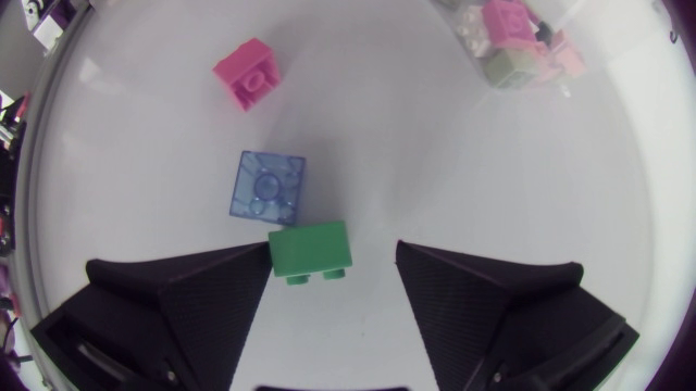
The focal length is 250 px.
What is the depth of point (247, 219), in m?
0.127
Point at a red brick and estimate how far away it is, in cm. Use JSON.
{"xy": [247, 74], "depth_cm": 12.0}
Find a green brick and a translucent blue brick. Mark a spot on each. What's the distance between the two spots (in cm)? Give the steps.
Green brick: pixel (312, 249), depth ~ 9.5 cm
Translucent blue brick: pixel (268, 187), depth ~ 11.0 cm
Difference across the image ~ 3.3 cm
Depth difference = 11.0 - 9.5 = 1.5 cm
Straight-line distance = sqrt(difference across the image**2 + depth difference**2) = sqrt(3.3**2 + 1.5**2) = 3.6 cm
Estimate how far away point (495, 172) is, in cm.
13.9
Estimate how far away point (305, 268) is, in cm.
9.4
